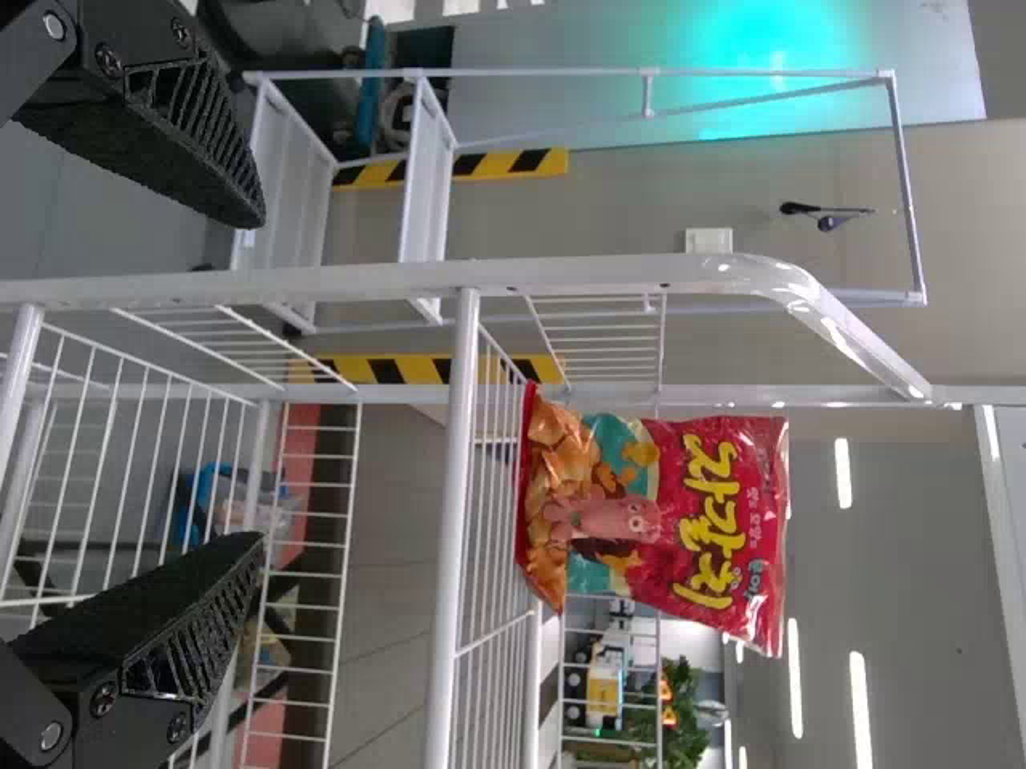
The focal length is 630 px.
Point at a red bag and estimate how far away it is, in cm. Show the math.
Location: (658, 513)
Edge pixels: (520, 504), (783, 537)
Span in pixels = √((783 − 520)² + (537 − 504)²) = 265 px
Physical span ≈ 19.9 cm
Depth = focal length × physical span ÷ span in pixels = 630 × 19.9 ÷ 265 = 47.3 cm
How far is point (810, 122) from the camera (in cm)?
168.5
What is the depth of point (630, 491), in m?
0.474
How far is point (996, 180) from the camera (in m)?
1.535
